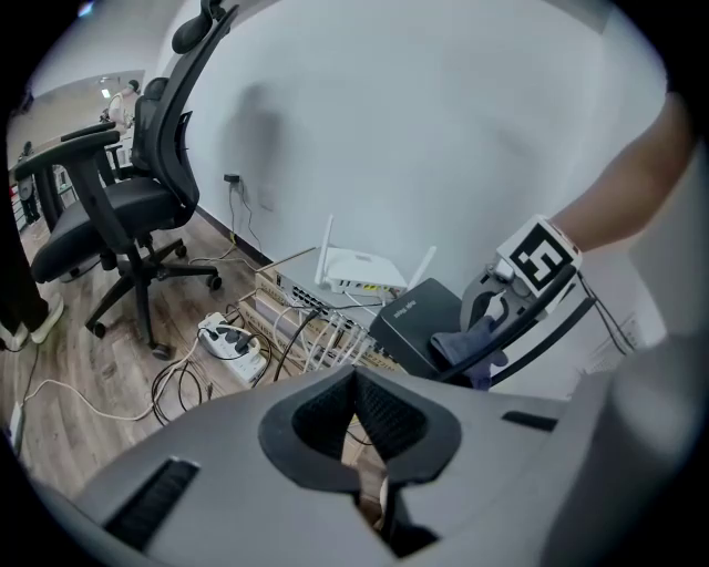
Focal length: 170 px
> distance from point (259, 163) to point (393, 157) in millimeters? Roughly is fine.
546
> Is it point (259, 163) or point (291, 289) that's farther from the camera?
point (259, 163)
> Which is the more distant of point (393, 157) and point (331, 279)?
point (393, 157)
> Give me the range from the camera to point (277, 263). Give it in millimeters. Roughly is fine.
408
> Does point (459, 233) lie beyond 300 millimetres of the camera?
Yes
